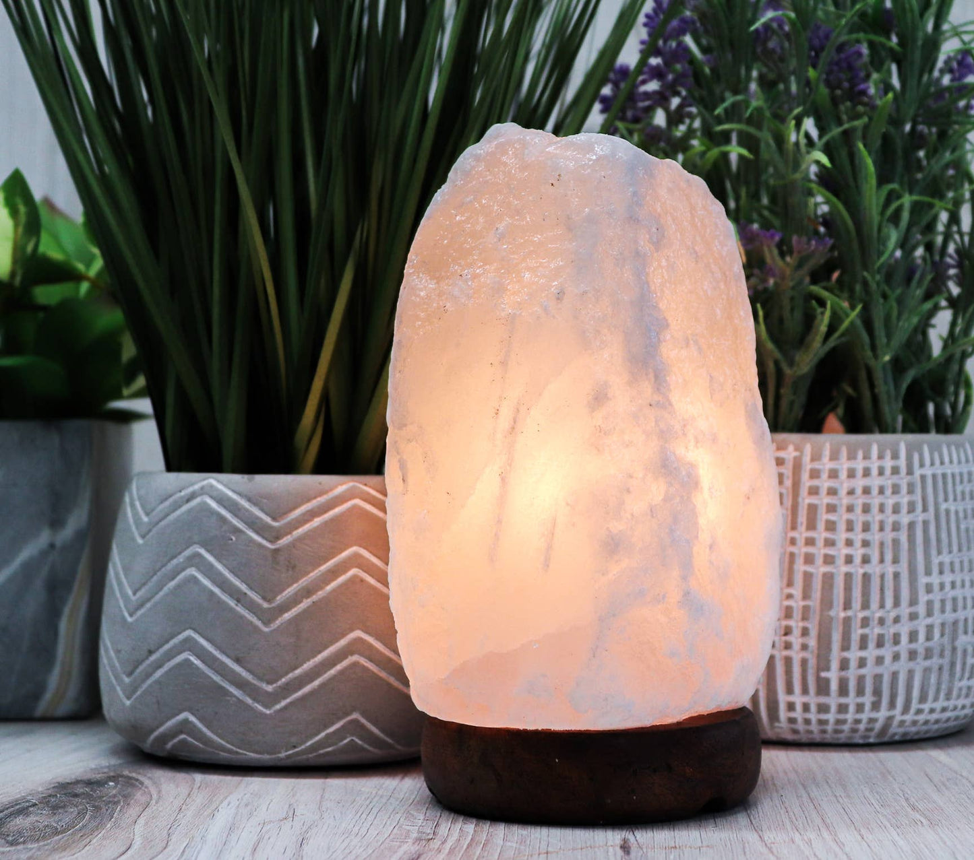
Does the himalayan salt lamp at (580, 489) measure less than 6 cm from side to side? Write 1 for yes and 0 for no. 0
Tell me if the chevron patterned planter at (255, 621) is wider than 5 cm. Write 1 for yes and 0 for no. 1
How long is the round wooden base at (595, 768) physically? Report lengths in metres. approx. 0.089 m
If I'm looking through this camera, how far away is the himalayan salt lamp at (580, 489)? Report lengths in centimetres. approx. 45.5 cm
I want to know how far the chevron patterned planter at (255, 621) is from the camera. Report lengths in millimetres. approx. 519 mm
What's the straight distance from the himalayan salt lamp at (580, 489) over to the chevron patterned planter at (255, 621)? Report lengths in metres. approx. 0.120 m
